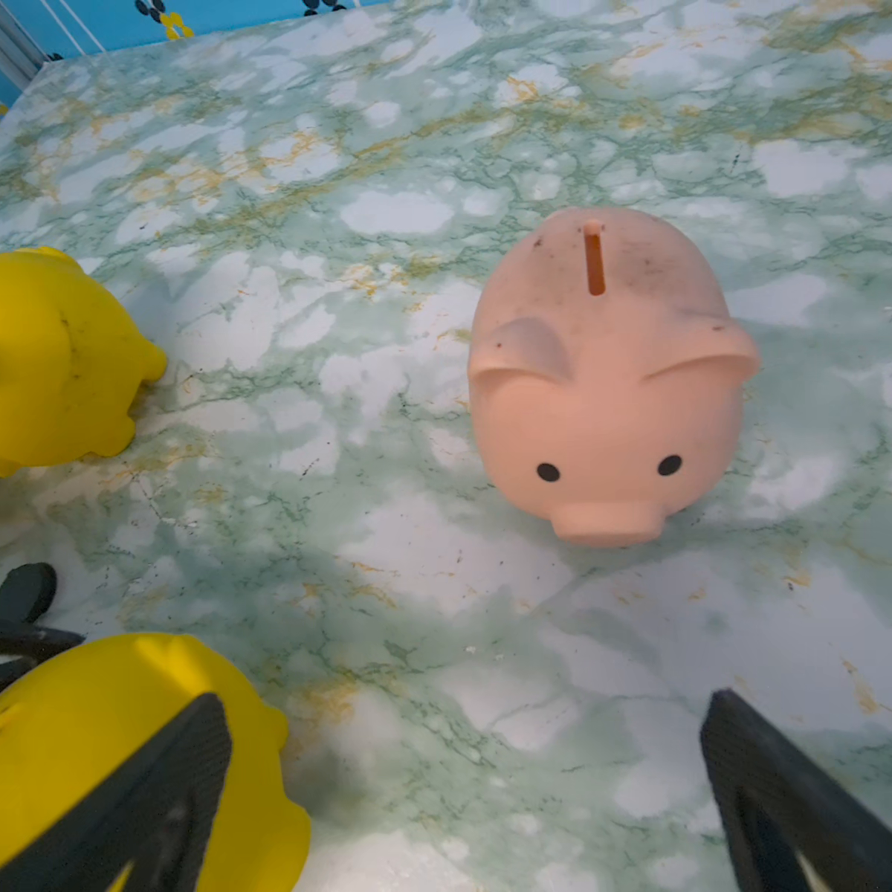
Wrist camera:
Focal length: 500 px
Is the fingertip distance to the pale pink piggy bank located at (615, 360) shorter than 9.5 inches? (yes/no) Yes
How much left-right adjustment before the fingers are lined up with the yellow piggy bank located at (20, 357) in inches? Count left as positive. 8.7
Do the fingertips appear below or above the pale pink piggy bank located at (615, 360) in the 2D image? Below
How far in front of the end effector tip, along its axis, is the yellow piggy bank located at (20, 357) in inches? 7.0
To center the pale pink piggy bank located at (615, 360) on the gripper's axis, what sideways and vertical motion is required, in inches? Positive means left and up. [-1.8, 1.6]
